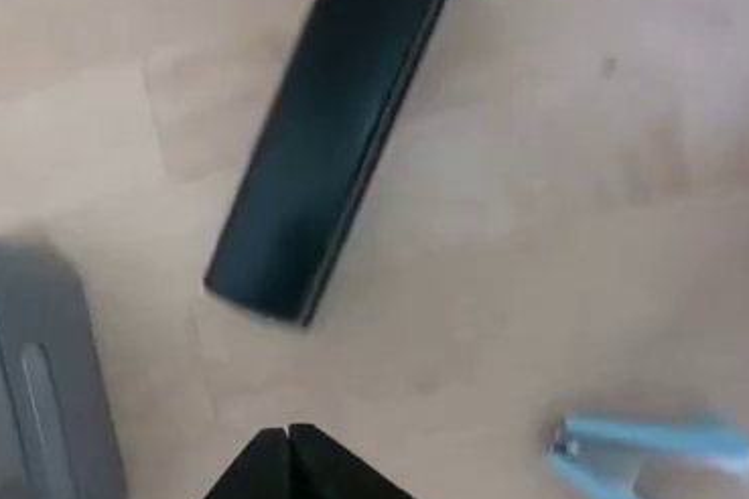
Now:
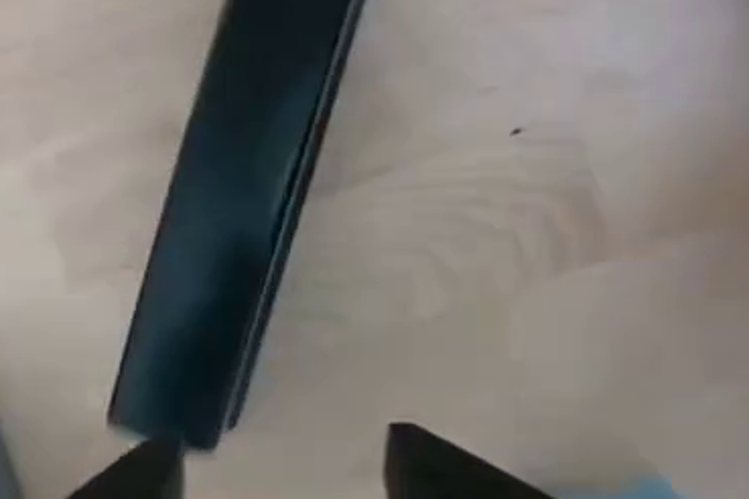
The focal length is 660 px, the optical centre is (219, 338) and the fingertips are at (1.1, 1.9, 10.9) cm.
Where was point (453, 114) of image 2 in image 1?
[548, 46]
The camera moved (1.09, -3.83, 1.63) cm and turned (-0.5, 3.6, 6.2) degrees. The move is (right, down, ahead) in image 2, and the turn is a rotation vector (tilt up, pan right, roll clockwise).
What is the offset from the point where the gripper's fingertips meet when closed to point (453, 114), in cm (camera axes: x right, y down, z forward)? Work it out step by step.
Match in image 1: (548, 46)
Lens distortion: small
Without the rotation = (548, 46) rotated by (0.5, -3.6, -6.2) degrees = (466, 16)
Parallax in y = 16 - 114 = -98 px
Pixels from centre = 16 - 338 = -322 px
Depth = (focal length · move down - pixels from centre · move ahead) / parallax = (660 · (-3.83) - (-322) · 1.63) / (-98) = (-2527.8 - (-524.86)) / (-98) = -2002.94 / (-98) = 20.4 cm
Right of the camera = (x - centre x) · depth / focal length = (453 - 219) · 20.4 / 660 = 7.2 cm
Down from the camera = (y - centre y) · depth / focal length = (114 - 338) · 20.4 / 660 = -6.9 cm
From the fingertips = (right, down, depth) - fingertips = (7.2, -6.9, 20.4) - (1.1, 1.9, 10.9) = (6.1, -8.8, 9.5) cm
Is that point where the fingertips would close? no
